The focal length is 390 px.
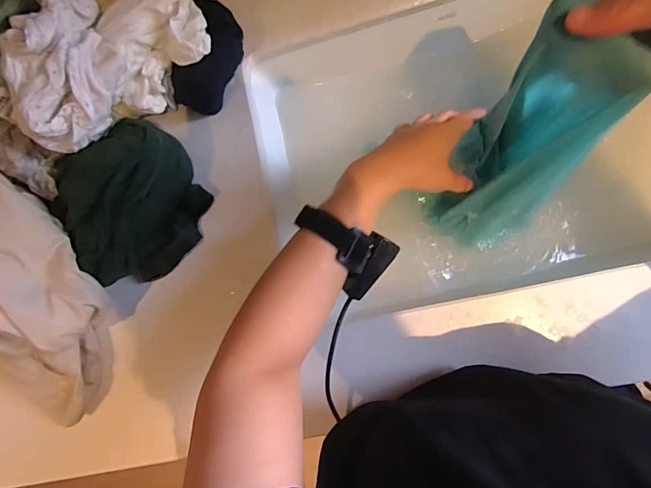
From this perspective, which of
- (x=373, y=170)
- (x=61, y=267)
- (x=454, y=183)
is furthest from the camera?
(x=61, y=267)

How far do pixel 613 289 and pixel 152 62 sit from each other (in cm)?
53.9

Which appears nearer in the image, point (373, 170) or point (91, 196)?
point (373, 170)

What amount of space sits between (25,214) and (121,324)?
15.8cm

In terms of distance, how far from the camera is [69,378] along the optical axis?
0.47m

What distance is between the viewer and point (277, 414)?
296 mm

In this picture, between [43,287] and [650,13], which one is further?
[43,287]

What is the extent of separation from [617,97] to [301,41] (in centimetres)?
36.7

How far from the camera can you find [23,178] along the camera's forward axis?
0.45m

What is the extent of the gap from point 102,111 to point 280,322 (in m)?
0.29

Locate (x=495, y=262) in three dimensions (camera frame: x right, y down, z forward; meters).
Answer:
(0.220, 0.023, 0.491)

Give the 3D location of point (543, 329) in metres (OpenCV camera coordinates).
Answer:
(0.230, 0.090, 0.397)

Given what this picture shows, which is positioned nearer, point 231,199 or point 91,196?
point 91,196

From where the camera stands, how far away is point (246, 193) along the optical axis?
1.576ft

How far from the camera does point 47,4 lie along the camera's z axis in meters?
0.39

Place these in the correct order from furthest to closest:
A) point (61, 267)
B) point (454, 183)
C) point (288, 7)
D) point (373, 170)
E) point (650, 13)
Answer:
1. point (288, 7)
2. point (61, 267)
3. point (454, 183)
4. point (373, 170)
5. point (650, 13)

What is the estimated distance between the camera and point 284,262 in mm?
333

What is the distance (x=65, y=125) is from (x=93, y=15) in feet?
0.40

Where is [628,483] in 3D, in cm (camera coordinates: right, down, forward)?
(16.6, 13.1, 20.3)

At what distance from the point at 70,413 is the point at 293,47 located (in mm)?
510

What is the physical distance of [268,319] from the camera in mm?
314

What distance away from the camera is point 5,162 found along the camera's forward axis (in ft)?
1.44

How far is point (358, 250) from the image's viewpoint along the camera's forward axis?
1.148 ft
